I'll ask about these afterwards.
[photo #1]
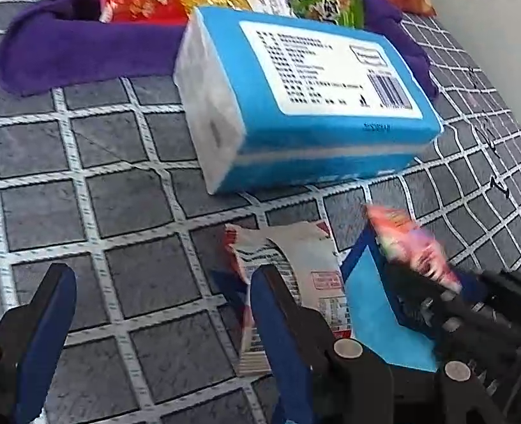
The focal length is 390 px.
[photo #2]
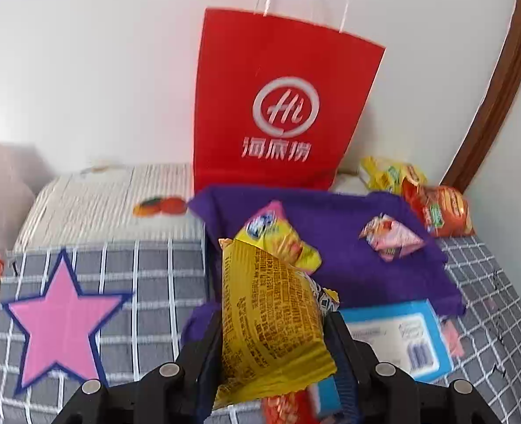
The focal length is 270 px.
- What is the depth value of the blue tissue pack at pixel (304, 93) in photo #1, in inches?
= 7
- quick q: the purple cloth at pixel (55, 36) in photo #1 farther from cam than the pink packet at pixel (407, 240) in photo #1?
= No
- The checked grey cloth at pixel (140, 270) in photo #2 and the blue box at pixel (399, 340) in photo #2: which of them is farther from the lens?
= checked grey cloth
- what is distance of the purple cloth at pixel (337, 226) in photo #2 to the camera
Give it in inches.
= 15
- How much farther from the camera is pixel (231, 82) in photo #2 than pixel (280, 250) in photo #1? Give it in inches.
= 4
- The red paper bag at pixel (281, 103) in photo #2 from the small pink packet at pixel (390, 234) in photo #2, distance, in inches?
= 9
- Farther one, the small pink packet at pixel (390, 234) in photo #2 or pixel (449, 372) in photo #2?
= small pink packet at pixel (390, 234) in photo #2
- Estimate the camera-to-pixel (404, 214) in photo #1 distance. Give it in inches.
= 10
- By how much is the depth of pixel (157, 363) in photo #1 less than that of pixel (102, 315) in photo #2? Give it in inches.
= 3
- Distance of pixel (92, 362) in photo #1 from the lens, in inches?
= 5
